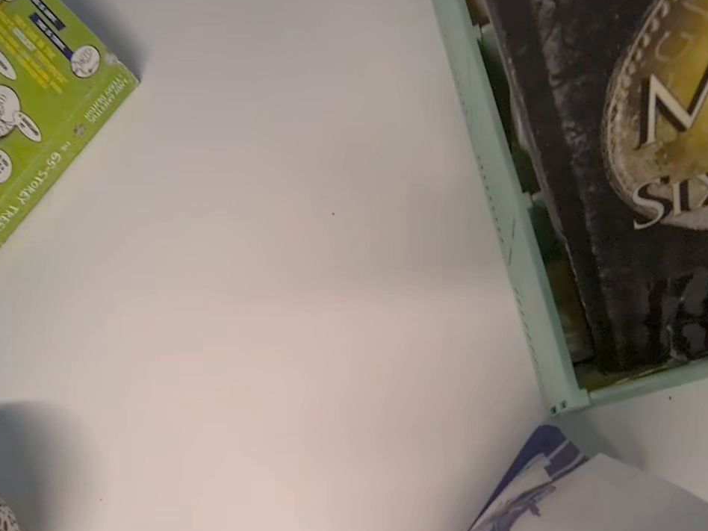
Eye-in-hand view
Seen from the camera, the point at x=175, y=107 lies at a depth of 40 cm.
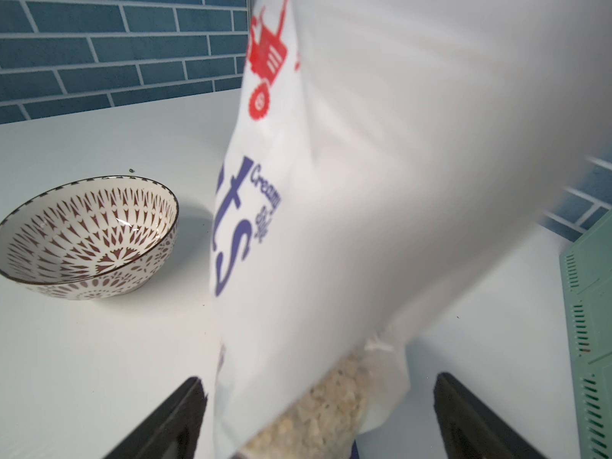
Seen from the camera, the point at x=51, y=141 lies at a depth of 36 cm.
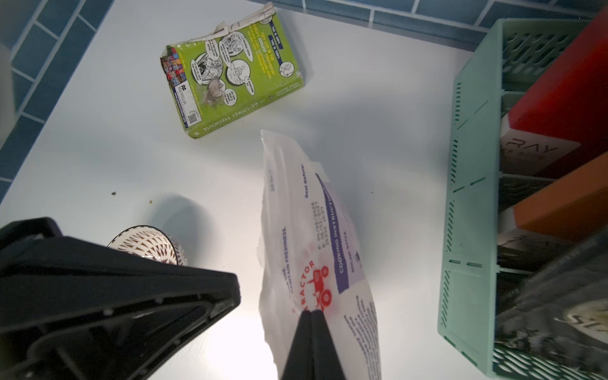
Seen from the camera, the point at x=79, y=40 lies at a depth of 41 cm.
